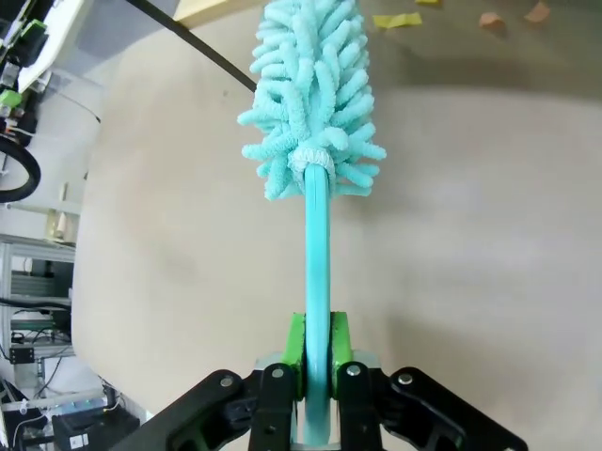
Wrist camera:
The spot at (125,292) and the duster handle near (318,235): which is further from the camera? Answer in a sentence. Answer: Checking the spot at (125,292) against the duster handle near (318,235), the farther from the camera turns out to be the spot at (125,292).
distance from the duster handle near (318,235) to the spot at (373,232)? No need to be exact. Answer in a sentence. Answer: Going straight from the duster handle near (318,235) to the spot at (373,232) covers 17 centimetres.
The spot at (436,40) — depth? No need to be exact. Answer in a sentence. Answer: The depth at the spot at (436,40) is 28 centimetres.
